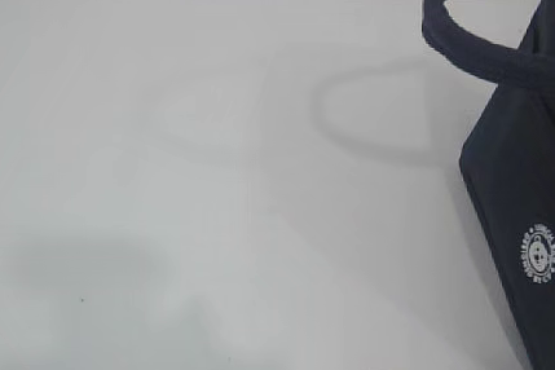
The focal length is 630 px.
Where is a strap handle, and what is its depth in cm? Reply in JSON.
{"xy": [498, 64], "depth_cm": 22.8}
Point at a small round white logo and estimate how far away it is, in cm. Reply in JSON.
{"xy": [538, 254], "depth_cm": 28.0}
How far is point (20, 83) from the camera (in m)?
0.43
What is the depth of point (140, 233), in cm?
34.8
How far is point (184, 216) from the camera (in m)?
0.36
